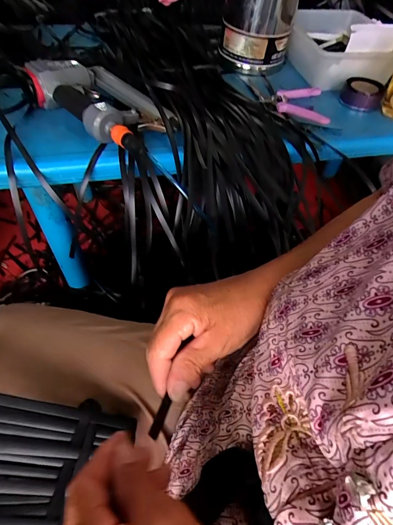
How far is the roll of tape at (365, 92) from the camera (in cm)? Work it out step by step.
Edge pixels: (339, 94), (384, 94)
Real span ≈ 9.0 cm
Span in pixels = 384 - 339 = 45 px
Focal length ≈ 320 px
Depth = focal length · real span / span in pixels = 320 · 9.0 / 45 = 64.0 cm
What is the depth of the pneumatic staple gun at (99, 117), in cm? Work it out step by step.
Edge pixels: (25, 64), (159, 122)
Real span ≈ 24.0 cm
Span in pixels = √((159 - 25)² + (122 - 64)²) = 146 px
Depth = focal length · real span / span in pixels = 320 · 24.0 / 146 = 52.6 cm
